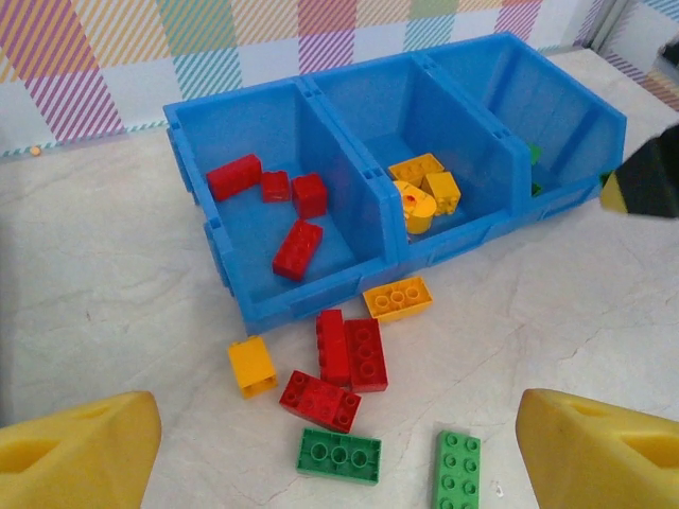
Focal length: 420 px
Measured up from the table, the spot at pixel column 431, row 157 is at 3.0 centimetres.
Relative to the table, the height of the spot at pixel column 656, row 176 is 18.6 centimetres.
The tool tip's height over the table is 28.0 centimetres.
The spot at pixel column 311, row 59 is 4.2 centimetres above the table.
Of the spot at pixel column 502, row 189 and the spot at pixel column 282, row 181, the spot at pixel column 502, row 189 is higher.
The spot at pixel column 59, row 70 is 8.4 centimetres above the table.
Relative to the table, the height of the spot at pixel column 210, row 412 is 0.0 centimetres.
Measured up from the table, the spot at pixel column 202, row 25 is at 11.2 centimetres.
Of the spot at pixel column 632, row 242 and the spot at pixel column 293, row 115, the spot at pixel column 632, row 242 is lower.
